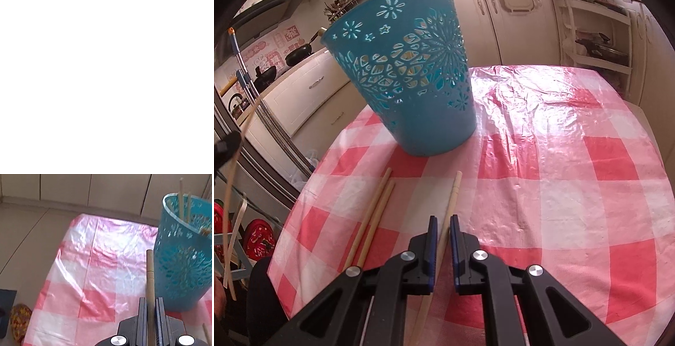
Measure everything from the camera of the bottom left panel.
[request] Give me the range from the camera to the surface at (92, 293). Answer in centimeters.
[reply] 30.4 centimeters
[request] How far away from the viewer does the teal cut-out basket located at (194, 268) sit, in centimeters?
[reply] 21.7 centimeters
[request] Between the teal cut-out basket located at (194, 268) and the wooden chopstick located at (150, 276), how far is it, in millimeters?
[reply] 108 millimeters
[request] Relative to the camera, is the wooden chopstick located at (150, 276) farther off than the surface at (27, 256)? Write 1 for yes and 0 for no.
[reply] 0
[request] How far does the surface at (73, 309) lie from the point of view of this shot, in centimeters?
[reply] 27.6 centimeters
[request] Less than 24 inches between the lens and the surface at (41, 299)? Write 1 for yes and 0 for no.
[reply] 1
